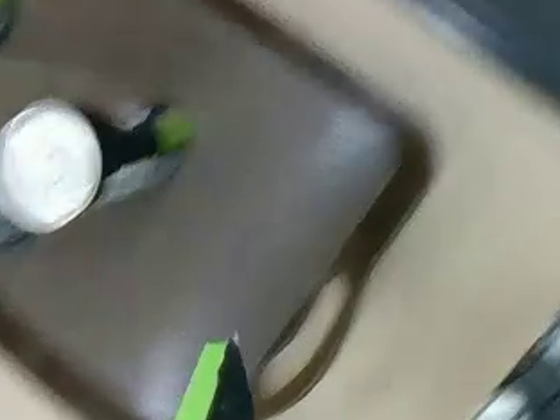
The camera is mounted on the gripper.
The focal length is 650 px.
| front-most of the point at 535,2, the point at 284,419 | the point at 535,2 |
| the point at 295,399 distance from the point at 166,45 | 8.9 inches |
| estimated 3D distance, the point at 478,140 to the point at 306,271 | 5.0 inches |
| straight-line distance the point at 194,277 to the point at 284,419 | 4.3 inches |
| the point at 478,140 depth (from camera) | 13.8 inches |
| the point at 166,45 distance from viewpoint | 14.7 inches |
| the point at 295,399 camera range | 15.1 inches |
